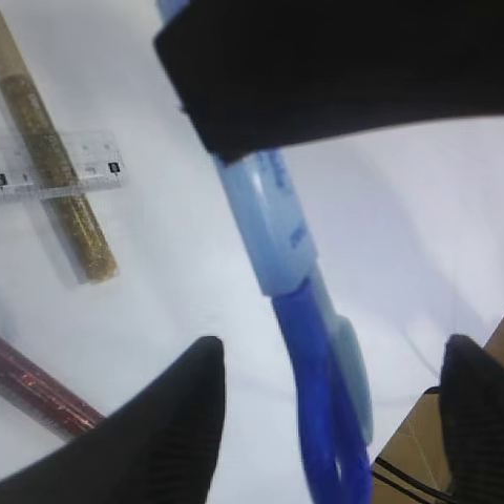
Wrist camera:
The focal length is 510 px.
From which side should air be blown at the gold glitter glue tube at pixel [45, 147] to move it away from the photo's middle, left or right?
(A) right
(B) left
A
If a plan requires the gold glitter glue tube at pixel [45, 147] to be left of the gripper in the camera view, is that requirement met?
(A) yes
(B) no
A
